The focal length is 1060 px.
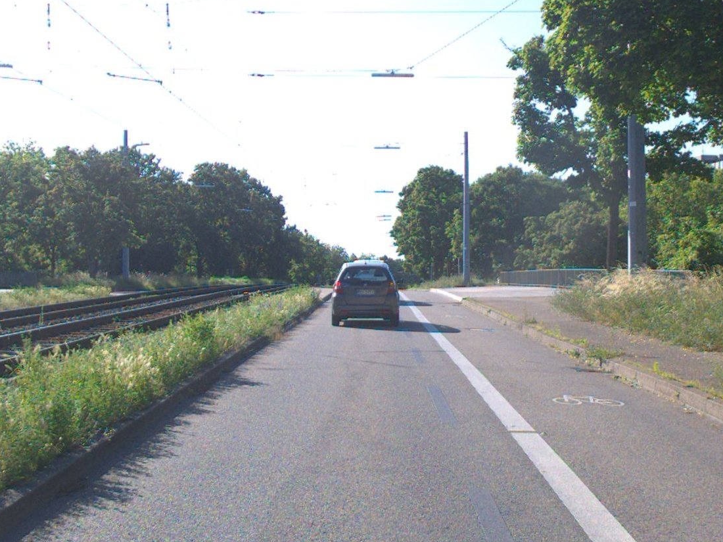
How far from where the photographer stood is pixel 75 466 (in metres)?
7.42

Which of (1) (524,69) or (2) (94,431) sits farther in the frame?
(1) (524,69)

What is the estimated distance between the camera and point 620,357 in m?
15.9

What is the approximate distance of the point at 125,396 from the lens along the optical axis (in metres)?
9.31

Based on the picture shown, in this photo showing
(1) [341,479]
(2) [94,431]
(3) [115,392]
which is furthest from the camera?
(3) [115,392]

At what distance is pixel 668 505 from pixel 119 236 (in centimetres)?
6689

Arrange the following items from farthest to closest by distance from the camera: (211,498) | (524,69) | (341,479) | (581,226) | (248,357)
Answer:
(581,226), (524,69), (248,357), (341,479), (211,498)

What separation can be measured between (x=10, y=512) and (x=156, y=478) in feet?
5.17

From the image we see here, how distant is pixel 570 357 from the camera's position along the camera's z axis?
703 inches

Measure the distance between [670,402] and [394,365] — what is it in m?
4.84

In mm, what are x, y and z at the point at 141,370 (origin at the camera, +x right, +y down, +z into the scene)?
(-2152, 931, 10512)

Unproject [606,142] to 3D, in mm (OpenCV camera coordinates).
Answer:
(7047, -3536, 30250)

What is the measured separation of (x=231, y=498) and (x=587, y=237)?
64.6 meters

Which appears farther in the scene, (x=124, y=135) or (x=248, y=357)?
(x=124, y=135)

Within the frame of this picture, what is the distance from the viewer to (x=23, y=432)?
7347mm

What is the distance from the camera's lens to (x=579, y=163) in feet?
94.3

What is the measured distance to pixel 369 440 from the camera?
915 cm

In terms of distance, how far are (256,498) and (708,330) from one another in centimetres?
1176

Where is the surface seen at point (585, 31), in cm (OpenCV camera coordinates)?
(376, -381, 1756)

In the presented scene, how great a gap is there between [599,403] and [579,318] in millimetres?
15000

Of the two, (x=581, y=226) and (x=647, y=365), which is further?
(x=581, y=226)

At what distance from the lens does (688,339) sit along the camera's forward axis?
17.4 m

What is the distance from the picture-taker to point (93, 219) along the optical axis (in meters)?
67.7
